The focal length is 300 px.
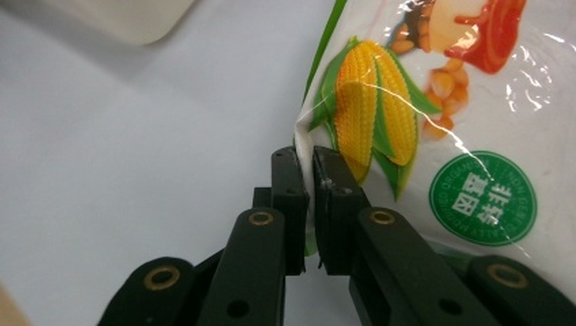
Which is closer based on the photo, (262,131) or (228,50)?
(262,131)

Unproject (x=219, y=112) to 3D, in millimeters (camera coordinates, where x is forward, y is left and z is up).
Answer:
(158, 36, 27)

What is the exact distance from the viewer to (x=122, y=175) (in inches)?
6.19

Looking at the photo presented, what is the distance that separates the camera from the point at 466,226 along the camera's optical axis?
0.286 feet

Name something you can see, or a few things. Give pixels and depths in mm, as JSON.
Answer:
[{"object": "snack bag", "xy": [469, 102], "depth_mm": 88}, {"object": "round green seal", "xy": [484, 198], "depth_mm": 85}]

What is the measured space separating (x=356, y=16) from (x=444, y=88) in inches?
1.41

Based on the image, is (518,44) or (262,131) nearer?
(518,44)

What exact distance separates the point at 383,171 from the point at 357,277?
3.4cm

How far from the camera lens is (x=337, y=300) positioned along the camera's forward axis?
0.378ft

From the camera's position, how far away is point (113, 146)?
6.52 inches

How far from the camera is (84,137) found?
17.2cm

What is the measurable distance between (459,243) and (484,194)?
1.6 cm

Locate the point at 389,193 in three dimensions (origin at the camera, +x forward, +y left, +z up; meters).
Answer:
(0.093, -0.032, -0.010)

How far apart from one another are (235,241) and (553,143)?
95 millimetres

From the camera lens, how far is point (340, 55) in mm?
94

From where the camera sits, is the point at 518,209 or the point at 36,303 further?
the point at 36,303

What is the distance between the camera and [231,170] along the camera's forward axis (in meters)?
0.14

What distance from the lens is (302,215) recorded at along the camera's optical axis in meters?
0.08
